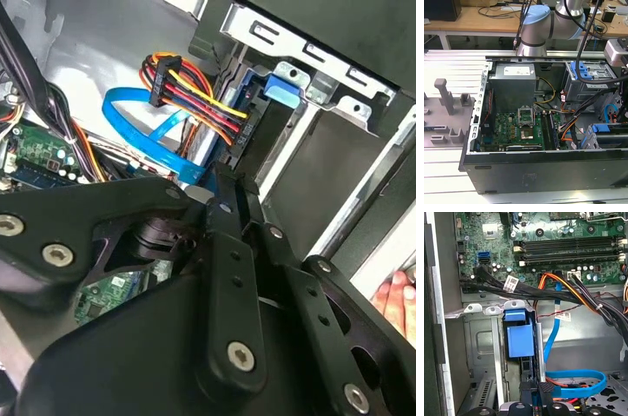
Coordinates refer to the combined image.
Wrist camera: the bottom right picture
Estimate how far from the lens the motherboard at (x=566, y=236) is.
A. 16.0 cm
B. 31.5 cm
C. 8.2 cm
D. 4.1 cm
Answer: B.
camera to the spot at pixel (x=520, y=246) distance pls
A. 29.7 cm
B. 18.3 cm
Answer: A.
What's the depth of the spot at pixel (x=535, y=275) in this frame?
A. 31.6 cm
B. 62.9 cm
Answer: A.
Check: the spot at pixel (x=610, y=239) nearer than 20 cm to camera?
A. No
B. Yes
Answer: A.
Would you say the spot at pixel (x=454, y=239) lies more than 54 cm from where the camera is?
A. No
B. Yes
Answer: A.
